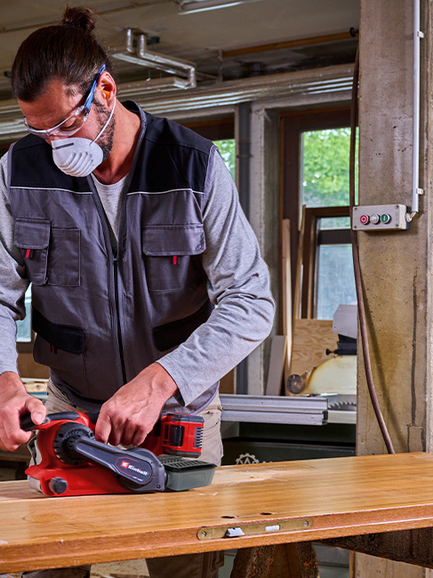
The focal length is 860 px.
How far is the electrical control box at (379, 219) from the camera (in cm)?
234.0
